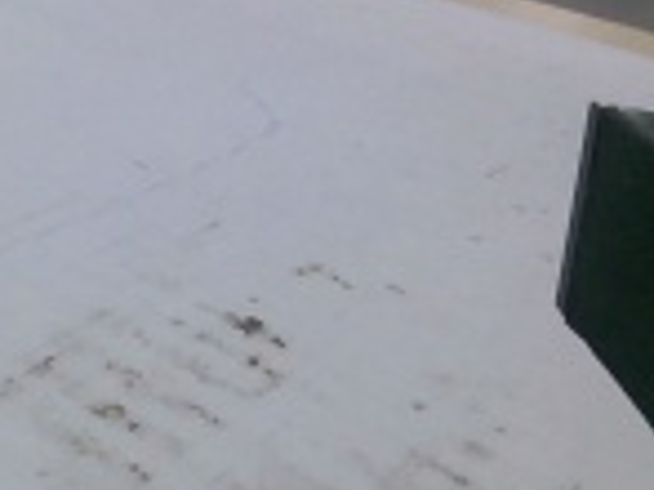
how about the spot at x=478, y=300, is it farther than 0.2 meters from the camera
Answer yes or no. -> Yes
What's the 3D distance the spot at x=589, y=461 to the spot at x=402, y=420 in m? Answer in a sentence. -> From the spot at x=589, y=461 to the spot at x=402, y=420 it is 0.038 meters.
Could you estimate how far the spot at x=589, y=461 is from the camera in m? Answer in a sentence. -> Relative to the camera, the spot at x=589, y=461 sits at a depth of 0.214 meters.
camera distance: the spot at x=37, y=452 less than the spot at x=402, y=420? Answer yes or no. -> Yes
